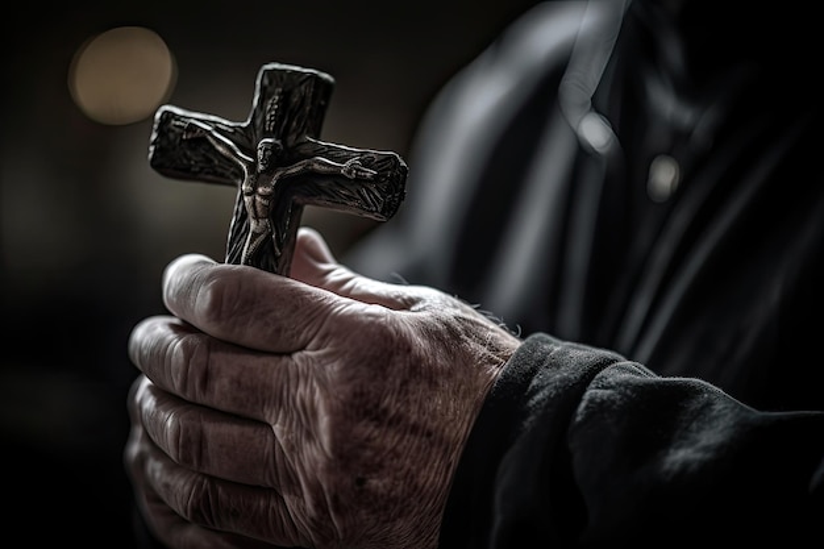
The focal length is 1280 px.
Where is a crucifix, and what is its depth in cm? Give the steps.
Position in the image: (275, 163)
Opposite edges: (152, 134), (404, 192)
Size in pixels = √((404 − 152)² + (192 − 134)²) = 259 px
Real size ≈ 7.6 cm
Distance from the camera = focal length × real size ÷ size in pixels = 1280 × 7.6 ÷ 259 = 37.6 cm
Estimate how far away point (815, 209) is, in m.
0.478
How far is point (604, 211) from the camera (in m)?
0.542
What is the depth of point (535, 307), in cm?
54.3
